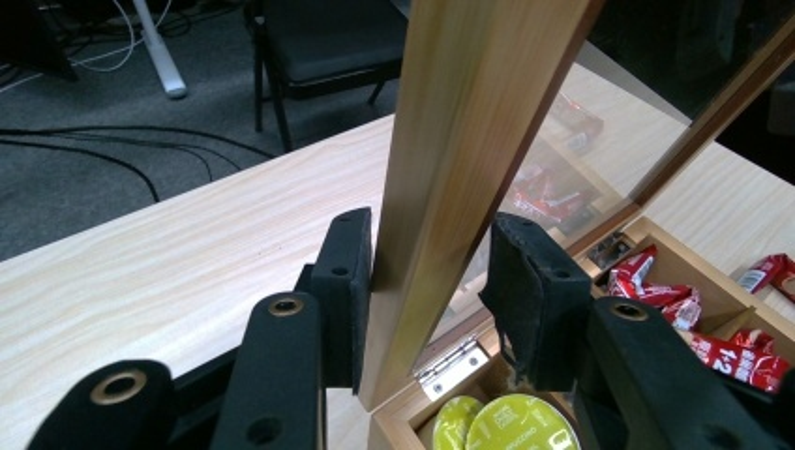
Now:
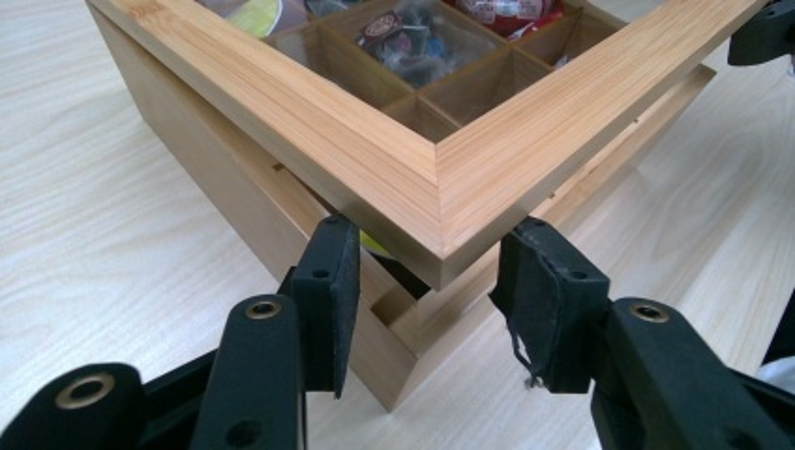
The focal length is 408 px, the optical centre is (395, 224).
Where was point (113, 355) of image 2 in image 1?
out of view
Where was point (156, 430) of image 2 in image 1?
on the gripper
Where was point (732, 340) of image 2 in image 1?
out of view
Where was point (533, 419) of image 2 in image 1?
out of view
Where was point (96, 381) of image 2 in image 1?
on the gripper
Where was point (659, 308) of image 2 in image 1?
on the gripper
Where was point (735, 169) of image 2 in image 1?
out of view
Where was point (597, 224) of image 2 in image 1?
out of view
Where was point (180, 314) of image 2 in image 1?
out of view
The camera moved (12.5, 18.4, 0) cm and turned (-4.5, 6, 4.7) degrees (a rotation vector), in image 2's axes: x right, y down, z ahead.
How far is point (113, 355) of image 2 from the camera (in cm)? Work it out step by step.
In image 1: out of view, so can't triangulate
Estimated depth ≈ 16.9 cm
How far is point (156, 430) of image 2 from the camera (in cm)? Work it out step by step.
In image 1: it moves with the camera, so can't triangulate
Estimated depth ≈ 5.9 cm
